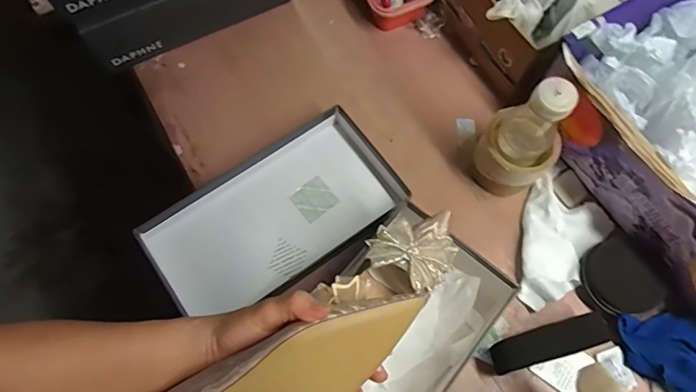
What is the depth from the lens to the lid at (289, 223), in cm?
60.9
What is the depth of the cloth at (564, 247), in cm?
60.2
